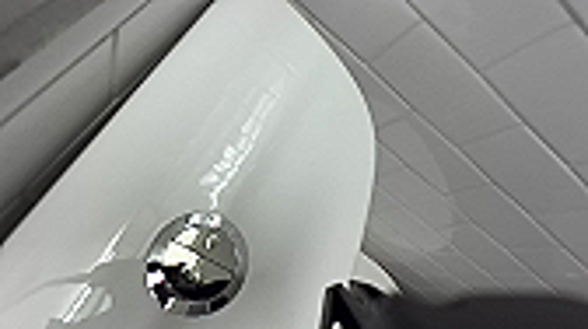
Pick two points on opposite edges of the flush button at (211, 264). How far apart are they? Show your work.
Actual size ≈ 5.7 cm
Edges: (148, 264), (246, 264)
Size in pixels = 246 - 148 = 98 px
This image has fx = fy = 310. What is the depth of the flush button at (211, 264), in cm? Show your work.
Depth = focal length × actual size / size in pixels = 310 × 5.7 / 98 = 18.0 cm
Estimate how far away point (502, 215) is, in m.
0.436
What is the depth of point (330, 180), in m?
0.254
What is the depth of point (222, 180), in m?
0.212
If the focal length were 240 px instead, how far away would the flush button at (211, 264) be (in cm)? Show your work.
Depth = focal length × actual size / size in pixels = 240 × 5.7 / 98 = 14.0 cm
